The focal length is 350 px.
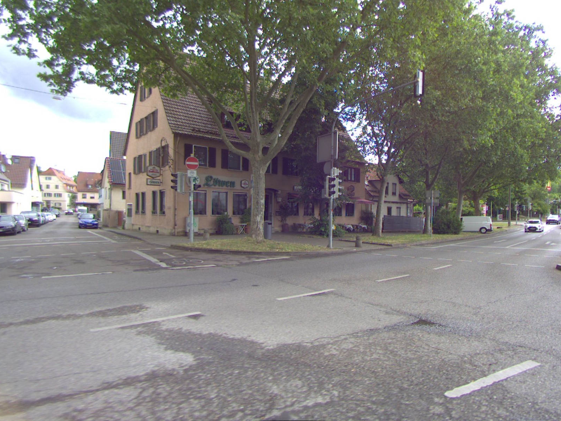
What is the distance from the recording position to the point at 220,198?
3015 centimetres

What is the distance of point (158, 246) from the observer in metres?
15.1

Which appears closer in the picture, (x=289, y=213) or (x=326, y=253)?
(x=326, y=253)

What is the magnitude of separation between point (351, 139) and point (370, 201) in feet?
46.0

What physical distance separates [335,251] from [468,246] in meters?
7.65

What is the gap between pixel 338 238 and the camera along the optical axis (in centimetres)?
2069

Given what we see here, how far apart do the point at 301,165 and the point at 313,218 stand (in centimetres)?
373

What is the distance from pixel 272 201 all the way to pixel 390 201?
675 inches

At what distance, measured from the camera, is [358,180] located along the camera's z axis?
3383 cm

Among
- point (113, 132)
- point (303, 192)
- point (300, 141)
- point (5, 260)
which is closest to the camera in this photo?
point (5, 260)

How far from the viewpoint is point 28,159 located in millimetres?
59566

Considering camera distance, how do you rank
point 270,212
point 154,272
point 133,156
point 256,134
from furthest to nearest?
point 133,156 > point 270,212 > point 256,134 > point 154,272

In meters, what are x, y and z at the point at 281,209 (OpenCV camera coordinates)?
(0.06, -0.09, 27.98)

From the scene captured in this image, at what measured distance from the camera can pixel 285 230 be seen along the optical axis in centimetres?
2628

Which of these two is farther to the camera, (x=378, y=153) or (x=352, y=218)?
(x=352, y=218)

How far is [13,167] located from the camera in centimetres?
5763

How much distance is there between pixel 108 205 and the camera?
3727cm

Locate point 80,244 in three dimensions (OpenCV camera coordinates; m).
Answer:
(-9.02, 1.47, 16.03)

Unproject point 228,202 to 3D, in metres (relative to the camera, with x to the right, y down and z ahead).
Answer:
(-3.73, -0.54, 25.23)

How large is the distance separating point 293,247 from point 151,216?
15.1 metres

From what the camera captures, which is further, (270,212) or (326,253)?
(270,212)

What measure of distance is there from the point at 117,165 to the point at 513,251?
37.2 m

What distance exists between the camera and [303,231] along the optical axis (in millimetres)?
24399
